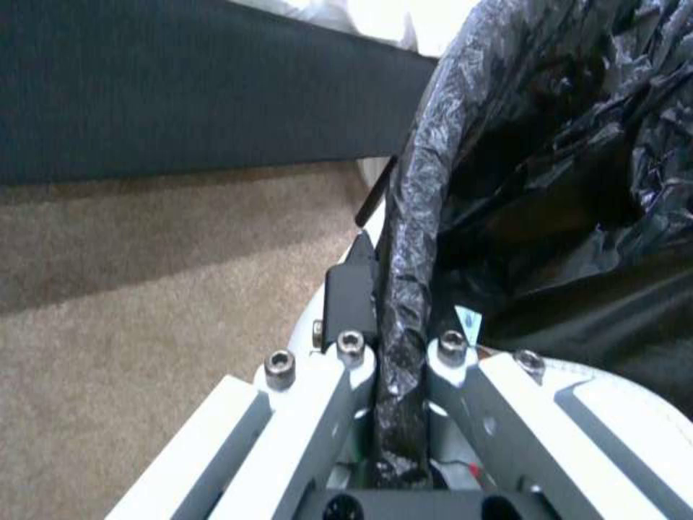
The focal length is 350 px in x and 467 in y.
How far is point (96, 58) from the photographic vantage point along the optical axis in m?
0.261

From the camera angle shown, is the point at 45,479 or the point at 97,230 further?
the point at 97,230

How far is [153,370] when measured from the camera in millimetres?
455

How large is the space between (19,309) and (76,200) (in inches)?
5.49

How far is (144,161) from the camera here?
1.116ft

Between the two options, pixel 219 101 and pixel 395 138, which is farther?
pixel 395 138

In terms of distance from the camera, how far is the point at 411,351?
9.5cm

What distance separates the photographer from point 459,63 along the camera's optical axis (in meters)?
0.112

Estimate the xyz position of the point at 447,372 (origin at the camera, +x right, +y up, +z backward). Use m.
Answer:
(0.027, -0.023, -0.092)

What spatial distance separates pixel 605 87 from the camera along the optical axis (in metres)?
0.173

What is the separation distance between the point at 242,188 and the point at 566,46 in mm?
598

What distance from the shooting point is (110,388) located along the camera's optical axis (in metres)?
0.422

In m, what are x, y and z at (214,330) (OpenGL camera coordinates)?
(-0.196, -0.081, -0.521)

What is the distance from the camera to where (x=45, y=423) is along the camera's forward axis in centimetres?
37.9

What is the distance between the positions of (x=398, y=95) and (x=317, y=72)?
0.504 ft

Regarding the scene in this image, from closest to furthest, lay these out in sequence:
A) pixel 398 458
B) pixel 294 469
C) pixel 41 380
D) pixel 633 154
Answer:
1. pixel 294 469
2. pixel 398 458
3. pixel 633 154
4. pixel 41 380

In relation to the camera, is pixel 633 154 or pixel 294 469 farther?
pixel 633 154

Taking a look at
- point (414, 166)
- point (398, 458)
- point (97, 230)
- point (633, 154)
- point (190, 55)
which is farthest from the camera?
point (97, 230)

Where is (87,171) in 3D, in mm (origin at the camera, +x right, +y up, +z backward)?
(-233, 58, -315)

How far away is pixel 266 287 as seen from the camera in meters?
0.600

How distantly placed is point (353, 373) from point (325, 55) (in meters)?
0.342

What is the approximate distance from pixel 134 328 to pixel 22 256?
14.6cm

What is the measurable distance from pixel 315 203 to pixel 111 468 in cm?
49.5
